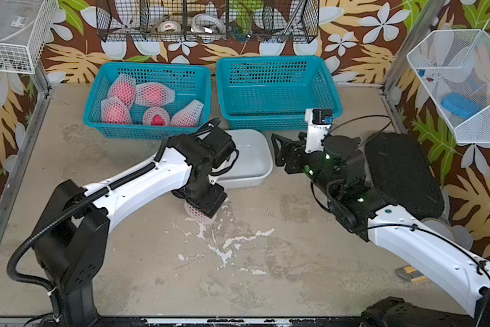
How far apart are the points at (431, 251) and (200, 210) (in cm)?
41.0
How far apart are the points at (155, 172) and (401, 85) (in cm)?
101.5
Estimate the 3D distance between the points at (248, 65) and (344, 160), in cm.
62.4
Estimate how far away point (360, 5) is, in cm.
102.9
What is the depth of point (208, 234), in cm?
90.4
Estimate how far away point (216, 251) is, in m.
0.880
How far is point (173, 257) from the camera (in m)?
0.868
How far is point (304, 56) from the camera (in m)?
1.192
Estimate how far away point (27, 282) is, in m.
0.493
